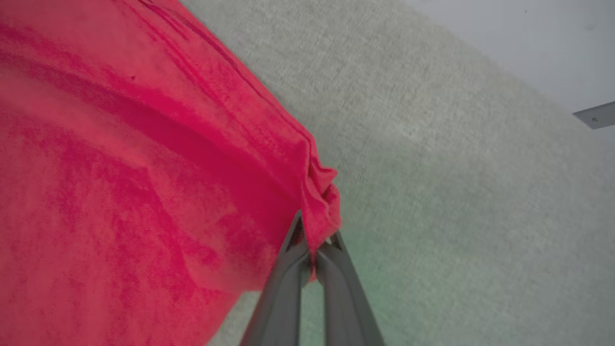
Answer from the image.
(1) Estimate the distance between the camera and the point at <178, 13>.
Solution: About 12.5 centimetres
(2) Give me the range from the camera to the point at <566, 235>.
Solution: About 14.0 centimetres
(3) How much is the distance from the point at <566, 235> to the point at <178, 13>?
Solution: About 26.7 centimetres
